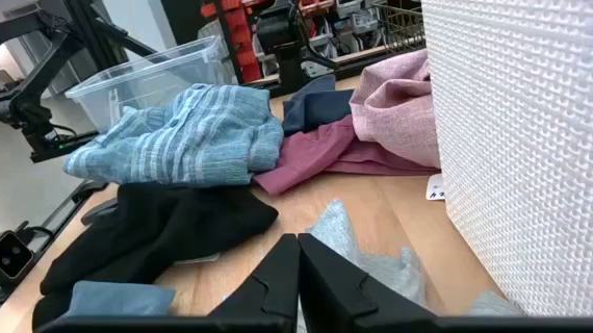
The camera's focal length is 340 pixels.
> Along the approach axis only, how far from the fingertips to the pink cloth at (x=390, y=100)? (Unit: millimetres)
275
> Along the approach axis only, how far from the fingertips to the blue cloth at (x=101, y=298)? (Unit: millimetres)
136
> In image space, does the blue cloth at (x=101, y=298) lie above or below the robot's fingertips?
below
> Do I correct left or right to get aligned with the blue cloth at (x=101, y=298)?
left
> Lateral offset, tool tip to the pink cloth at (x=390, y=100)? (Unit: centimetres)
right: 13
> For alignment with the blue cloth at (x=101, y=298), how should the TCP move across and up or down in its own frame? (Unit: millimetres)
left: 147; down: 130
